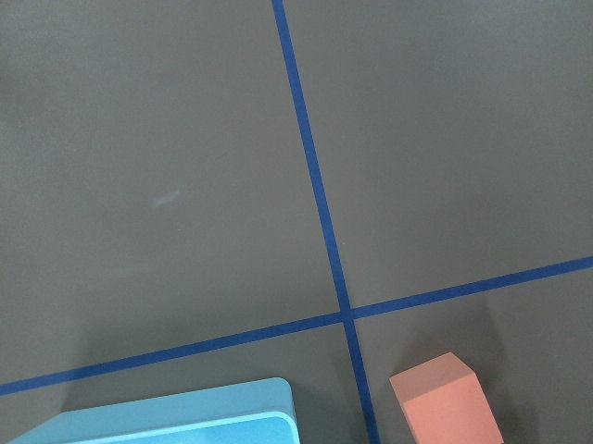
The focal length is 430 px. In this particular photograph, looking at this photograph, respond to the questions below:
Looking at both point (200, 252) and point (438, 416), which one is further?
point (200, 252)

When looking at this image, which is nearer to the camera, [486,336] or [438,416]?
[438,416]

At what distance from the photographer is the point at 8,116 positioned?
39.7 centimetres

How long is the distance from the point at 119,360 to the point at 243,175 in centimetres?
20.5

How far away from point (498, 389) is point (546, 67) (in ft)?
0.98

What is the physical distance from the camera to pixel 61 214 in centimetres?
39.6

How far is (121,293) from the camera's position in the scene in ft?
1.30

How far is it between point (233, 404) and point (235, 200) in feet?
0.57

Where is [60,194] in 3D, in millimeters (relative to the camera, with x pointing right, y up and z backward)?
(-217, 27, -396)

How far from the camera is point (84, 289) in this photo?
1.297 feet

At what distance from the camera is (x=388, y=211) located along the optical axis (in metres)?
0.39

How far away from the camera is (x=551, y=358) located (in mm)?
392

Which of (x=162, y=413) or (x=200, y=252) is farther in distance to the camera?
(x=200, y=252)

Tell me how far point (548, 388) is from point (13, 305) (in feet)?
1.63

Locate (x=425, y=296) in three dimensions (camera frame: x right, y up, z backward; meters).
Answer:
(0.118, -0.067, -0.394)

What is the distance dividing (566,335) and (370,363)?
18.2 centimetres

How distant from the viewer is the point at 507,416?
39.2 centimetres

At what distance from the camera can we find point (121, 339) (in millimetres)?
395

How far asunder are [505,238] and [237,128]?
0.870ft

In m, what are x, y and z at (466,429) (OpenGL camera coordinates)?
(0.130, -0.158, -0.329)

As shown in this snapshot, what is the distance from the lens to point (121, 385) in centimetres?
39.5
